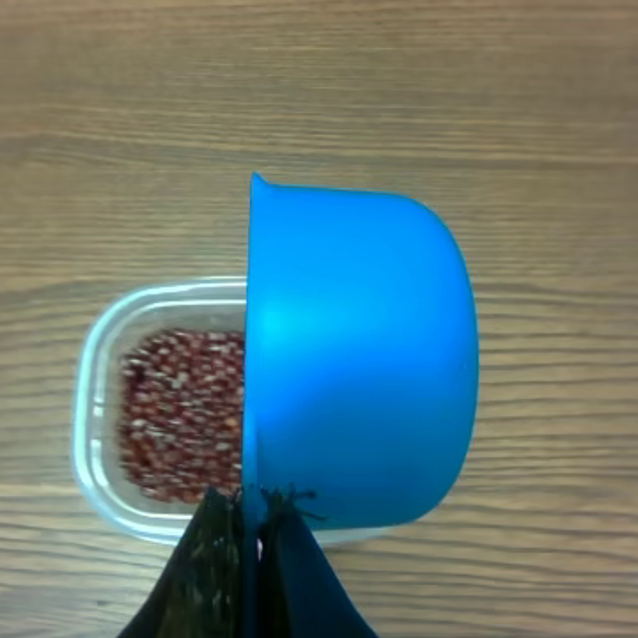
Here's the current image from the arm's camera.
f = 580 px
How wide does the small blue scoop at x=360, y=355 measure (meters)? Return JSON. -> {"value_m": 0.045}
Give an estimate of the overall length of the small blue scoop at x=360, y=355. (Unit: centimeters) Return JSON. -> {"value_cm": 7.2}
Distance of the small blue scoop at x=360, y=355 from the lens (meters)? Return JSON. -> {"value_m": 0.105}
